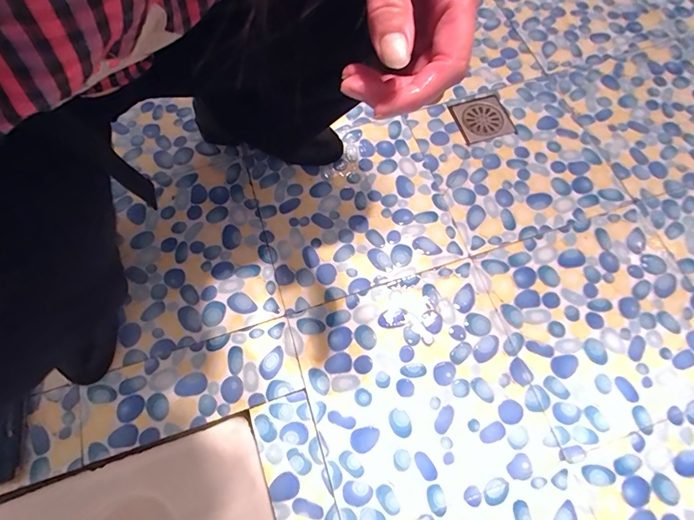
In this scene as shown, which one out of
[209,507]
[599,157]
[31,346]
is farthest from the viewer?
[599,157]

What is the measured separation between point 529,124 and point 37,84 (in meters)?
0.725

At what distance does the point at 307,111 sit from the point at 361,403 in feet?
1.401

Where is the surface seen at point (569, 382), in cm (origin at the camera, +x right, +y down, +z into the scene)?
(31.3, 17.2, 54.2)

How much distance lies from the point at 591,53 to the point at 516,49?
0.144m

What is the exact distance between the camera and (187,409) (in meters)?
0.549

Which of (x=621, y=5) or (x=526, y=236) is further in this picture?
(x=621, y=5)

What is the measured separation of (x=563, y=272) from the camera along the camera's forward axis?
0.597 metres

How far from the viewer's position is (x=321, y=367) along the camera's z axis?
1.847ft

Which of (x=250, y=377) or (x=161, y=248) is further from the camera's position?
(x=161, y=248)

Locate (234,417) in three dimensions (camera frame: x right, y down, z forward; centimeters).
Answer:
(-15.4, 21.6, 54.8)

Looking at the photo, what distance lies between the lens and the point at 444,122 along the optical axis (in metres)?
0.709

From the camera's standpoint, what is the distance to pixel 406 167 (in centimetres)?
67.4

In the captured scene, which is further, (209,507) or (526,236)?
(526,236)

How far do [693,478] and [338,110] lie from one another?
67.5 cm

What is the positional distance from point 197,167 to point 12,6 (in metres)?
0.550

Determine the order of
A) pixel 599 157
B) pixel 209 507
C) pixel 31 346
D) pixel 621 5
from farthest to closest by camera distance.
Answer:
pixel 621 5, pixel 599 157, pixel 31 346, pixel 209 507

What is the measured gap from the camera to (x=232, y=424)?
54.6cm

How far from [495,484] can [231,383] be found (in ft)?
1.234

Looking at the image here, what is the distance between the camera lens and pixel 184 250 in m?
0.632

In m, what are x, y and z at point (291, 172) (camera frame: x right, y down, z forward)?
(-0.097, -0.153, 0.679)

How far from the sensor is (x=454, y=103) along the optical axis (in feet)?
2.380

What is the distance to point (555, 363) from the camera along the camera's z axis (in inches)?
21.65
